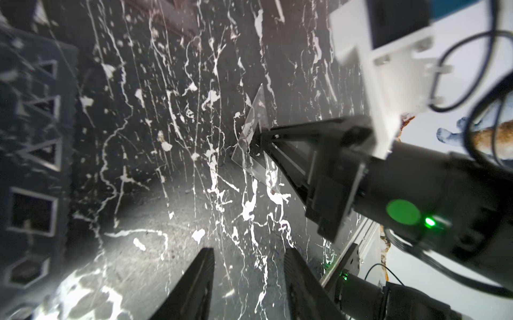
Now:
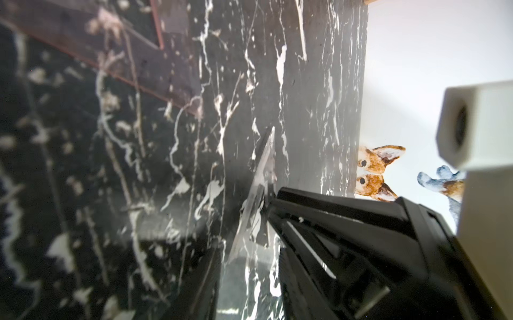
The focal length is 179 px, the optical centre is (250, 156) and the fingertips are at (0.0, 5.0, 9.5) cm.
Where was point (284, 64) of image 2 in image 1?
[262, 23]
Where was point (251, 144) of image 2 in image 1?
[238, 75]
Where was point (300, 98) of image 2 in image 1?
[281, 50]
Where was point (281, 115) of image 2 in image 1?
[263, 60]
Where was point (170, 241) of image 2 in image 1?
[188, 116]
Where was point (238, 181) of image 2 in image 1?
[230, 97]
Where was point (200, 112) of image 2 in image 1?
[200, 46]
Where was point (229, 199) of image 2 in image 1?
[224, 106]
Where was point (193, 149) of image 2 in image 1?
[197, 67]
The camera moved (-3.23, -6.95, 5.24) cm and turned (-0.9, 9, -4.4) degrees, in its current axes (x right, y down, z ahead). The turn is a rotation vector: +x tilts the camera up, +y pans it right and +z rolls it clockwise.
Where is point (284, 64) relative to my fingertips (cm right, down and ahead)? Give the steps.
In image 1: (262, 23)
Lens distortion: small, but non-square pixels can throw off triangulation
Depth ≈ 13.4 cm
Right of the camera ≈ 2.5 cm
Down from the camera ≈ -6.5 cm
From the fingertips = (right, down, depth) - fingertips = (2.5, -6.5, 13.4) - (0.0, 5.0, 9.5) = (2.5, -11.5, 3.9) cm
Between the fingers? no
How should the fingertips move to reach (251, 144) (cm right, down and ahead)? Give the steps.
In image 1: (238, 75)
Lens distortion: small, but non-square pixels can throw off triangulation
Depth ≈ 11.2 cm
Right of the camera = (x - centre x) · depth / focal length = (251 - 250) · 11.2 / 179 = 0.1 cm
Down from the camera = (y - centre y) · depth / focal length = (144 - 156) · 11.2 / 179 = -0.8 cm
From the fingertips = (right, down, depth) - fingertips = (0.1, -0.8, 11.2) - (0.0, 5.0, 9.5) = (0.1, -5.8, 1.7) cm
Between the fingers? no
